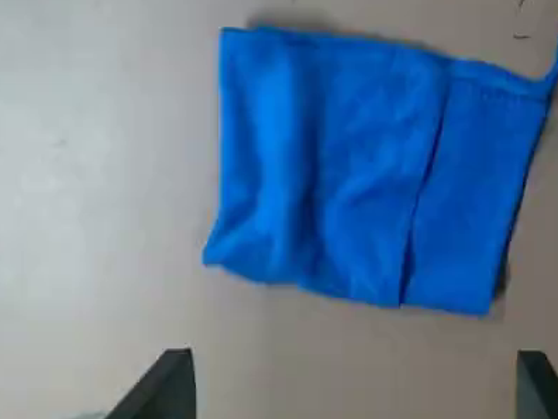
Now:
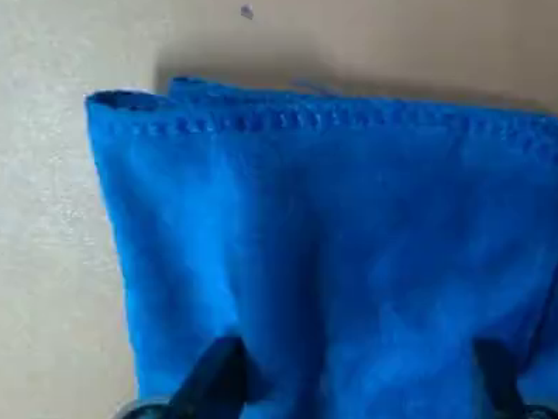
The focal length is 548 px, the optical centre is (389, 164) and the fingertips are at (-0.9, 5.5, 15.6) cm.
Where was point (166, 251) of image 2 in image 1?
[246, 111]
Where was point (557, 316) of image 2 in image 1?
[439, 159]
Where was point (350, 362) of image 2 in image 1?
[332, 180]
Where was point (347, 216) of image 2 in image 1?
[337, 97]
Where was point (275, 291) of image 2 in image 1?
[300, 133]
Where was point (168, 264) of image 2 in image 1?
[246, 117]
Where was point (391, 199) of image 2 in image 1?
[358, 87]
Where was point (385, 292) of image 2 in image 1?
[353, 142]
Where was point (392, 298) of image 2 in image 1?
[357, 146]
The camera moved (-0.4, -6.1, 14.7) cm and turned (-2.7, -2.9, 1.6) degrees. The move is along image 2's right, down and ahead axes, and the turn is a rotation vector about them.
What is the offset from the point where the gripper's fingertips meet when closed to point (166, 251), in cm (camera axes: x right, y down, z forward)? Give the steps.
In image 1: (246, 111)
Lens distortion: small
With the camera's turn undone = (246, 111) rotated by (2.7, 2.9, -1.6) degrees = (273, 89)
Disparity in y = 89 - 251 = -162 px
Pixels from centre = 89 - 164 = -75 px
Depth = (focal length * move down - pixels from centre * move ahead) / disparity = (548 * (-6.1) - (-75) * 14.7) / (-162) = (-3342.8 - (-1102.5)) / (-162) = -2240.3 / (-162) = 13.8 cm
Right of the camera = (x - centre x) * depth / focal length = (166 - 389) * 13.8 / 548 = -5.6 cm
Down from the camera = (y - centre y) * depth / focal length = (251 - 164) * 13.8 / 548 = 2.2 cm
Offset = (right, down, depth) - fingertips = (-5.6, 2.2, 13.8) - (-0.9, 5.5, 15.6) = (-4.7, -3.3, -1.8) cm
Between the fingers? no
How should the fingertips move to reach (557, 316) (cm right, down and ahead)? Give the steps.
In image 1: (439, 159)
Lens distortion: small
With the camera's turn undone = (439, 159) rotated by (2.7, 2.9, -1.6) degrees = (467, 131)
Disparity in y = 131 - 316 = -185 px
Pixels from centre = 131 - 164 = -33 px
Depth = (focal length * move down - pixels from centre * move ahead) / disparity = (548 * (-6.1) - (-33) * 14.7) / (-185) = (-3342.8 - (-485.1)) / (-185) = -2857.7 / (-185) = 15.4 cm
Right of the camera = (x - centre x) * depth / focal length = (557 - 389) * 15.4 / 548 = 4.7 cm
Down from the camera = (y - centre y) * depth / focal length = (316 - 164) * 15.4 / 548 = 4.3 cm
Offset = (right, down, depth) - fingertips = (4.7, 4.3, 15.4) - (-0.9, 5.5, 15.6) = (5.6, -1.2, -0.2) cm
Between the fingers? no
